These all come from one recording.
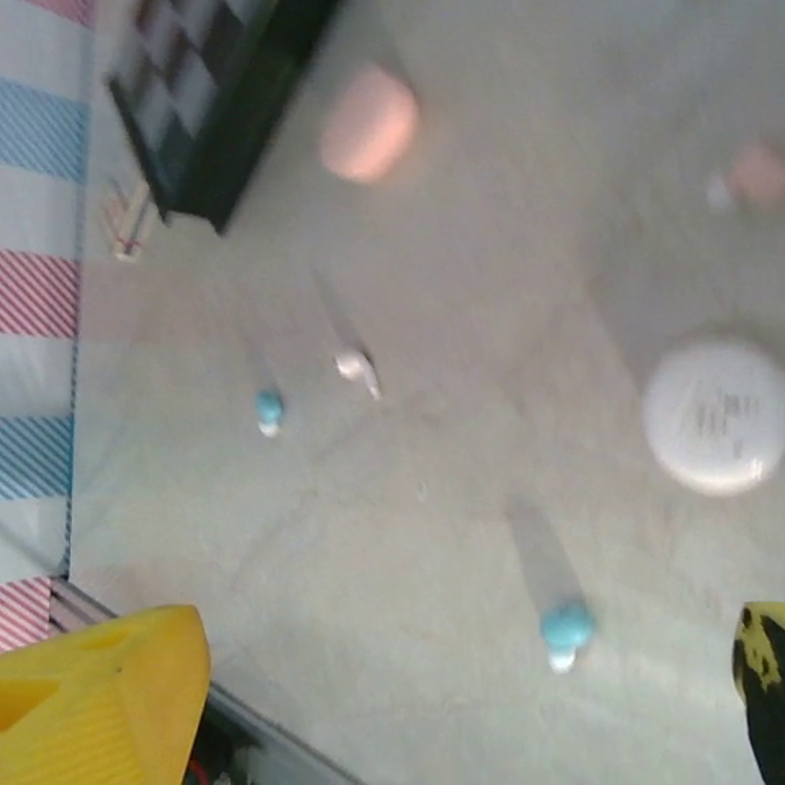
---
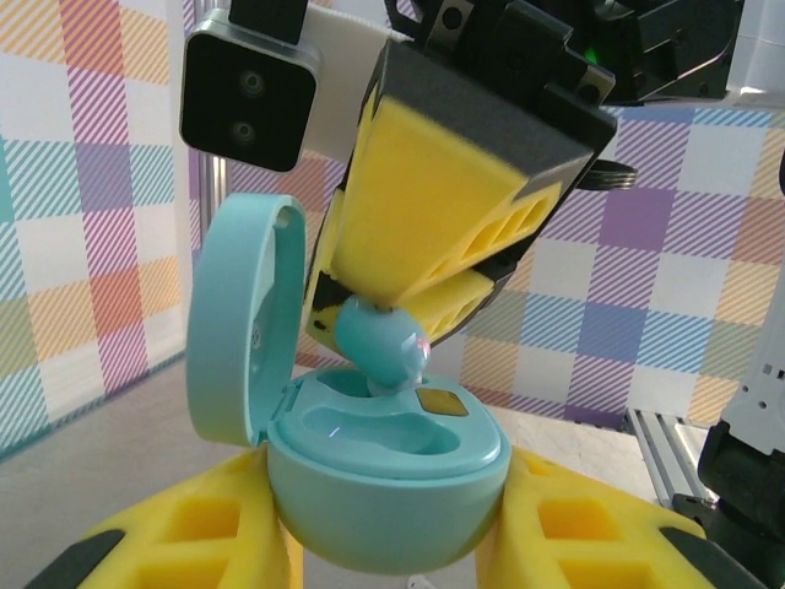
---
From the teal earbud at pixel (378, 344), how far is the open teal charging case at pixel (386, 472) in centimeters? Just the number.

3.3

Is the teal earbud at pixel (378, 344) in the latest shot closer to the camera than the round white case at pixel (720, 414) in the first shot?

yep

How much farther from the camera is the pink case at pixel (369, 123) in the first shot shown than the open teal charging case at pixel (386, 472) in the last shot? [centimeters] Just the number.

25.8

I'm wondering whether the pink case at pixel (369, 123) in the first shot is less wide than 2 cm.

nope

